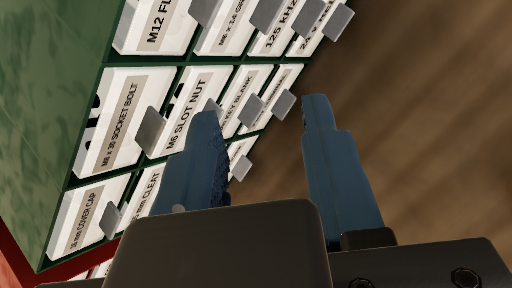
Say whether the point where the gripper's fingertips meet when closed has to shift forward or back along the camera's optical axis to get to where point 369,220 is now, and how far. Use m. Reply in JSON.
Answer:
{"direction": "back", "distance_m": 0.069}

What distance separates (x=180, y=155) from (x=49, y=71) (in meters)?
0.20

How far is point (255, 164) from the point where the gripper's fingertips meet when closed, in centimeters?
40.8

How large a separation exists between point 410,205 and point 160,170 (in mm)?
298

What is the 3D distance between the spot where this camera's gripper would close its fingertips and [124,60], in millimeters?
141

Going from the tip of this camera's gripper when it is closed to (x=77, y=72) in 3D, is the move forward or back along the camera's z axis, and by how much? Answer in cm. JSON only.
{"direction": "forward", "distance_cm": 9.5}

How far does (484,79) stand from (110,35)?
35.7cm

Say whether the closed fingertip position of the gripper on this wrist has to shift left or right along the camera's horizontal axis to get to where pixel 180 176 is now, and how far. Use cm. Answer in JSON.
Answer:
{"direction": "left", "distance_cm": 2.8}

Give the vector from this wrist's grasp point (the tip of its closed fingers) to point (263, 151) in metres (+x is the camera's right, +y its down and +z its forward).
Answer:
(0.008, 0.018, 0.392)

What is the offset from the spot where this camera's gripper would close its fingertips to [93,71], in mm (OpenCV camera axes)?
(-111, -42, 84)

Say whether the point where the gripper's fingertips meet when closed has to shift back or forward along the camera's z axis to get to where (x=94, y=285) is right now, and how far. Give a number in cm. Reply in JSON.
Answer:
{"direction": "back", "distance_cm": 8.2}

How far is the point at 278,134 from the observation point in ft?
1.74

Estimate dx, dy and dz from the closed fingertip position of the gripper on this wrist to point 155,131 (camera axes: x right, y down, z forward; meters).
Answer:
(-0.087, -0.004, 0.145)

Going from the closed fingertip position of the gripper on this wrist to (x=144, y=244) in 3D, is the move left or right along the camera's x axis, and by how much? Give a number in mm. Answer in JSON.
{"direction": "left", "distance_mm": 20}

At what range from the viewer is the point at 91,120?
0.34m

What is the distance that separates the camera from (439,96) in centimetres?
40.0

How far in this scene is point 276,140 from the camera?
0.53m

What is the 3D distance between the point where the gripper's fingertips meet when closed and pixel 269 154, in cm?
38.8

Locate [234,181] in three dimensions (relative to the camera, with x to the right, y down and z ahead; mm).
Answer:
(-35, 61, 595)

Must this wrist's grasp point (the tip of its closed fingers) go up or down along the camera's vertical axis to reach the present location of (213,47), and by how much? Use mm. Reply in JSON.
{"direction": "up", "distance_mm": 76}
